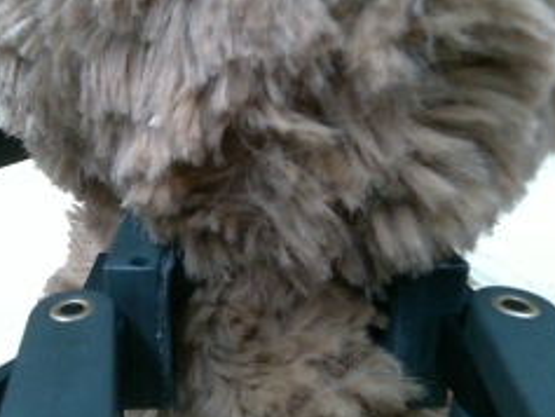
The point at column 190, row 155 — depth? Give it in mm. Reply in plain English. Looks like 63 mm.
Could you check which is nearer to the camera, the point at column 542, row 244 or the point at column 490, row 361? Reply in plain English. The point at column 490, row 361, it seems.
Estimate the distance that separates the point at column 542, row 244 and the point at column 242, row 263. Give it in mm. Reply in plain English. Close to 355 mm.
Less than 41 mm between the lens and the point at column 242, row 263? no
